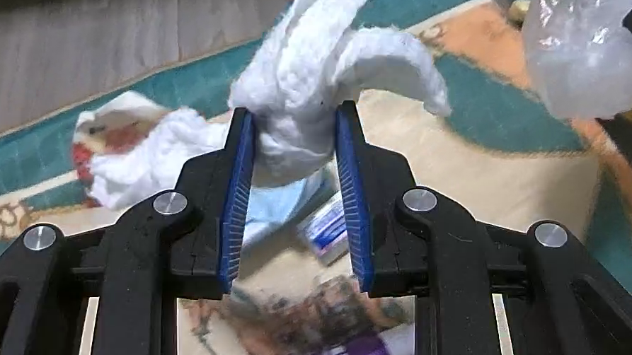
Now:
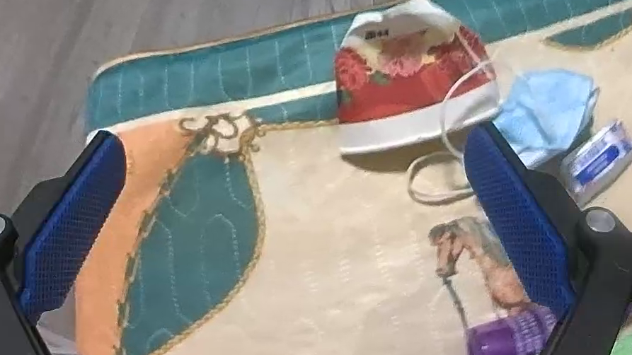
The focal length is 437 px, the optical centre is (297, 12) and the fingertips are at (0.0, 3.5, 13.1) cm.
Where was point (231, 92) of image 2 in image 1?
[8, 184]
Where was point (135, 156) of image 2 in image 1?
out of view
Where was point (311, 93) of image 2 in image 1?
[65, 180]
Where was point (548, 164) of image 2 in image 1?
[275, 234]
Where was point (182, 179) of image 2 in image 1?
out of view
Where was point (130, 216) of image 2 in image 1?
out of view
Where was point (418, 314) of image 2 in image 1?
out of view
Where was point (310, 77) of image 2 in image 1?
[64, 165]
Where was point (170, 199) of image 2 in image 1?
out of view
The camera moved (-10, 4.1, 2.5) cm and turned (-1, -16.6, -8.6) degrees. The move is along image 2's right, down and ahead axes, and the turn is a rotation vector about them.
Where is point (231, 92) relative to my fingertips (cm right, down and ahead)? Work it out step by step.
Same point in image 1: (8, 184)
Lens distortion: too large to triangulate
Depth ~ 26.7 cm
Right of the camera = (x - centre x) * depth / focal length = (231 - 297) * 26.7 / 437 = -4.0 cm
Down from the camera = (y - centre y) * depth / focal length = (92 - 12) * 26.7 / 437 = 4.9 cm
From the fingertips = (right, down, depth) - fingertips = (-4.0, 4.9, 26.7) - (0.0, 3.5, 13.1) = (-4.0, 1.4, 13.6) cm
Between the fingers? no
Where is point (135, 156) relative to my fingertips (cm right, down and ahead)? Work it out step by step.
Same point in image 1: out of view, so can't triangulate
Depth ~ 24.6 cm
Right of the camera ~ -10.0 cm
Down from the camera ~ 8.9 cm
From the fingertips = (right, down, depth) - fingertips = (-10.0, 8.9, 24.6) - (0.0, 3.5, 13.1) = (-10.0, 5.4, 11.5) cm
Between the fingers? no
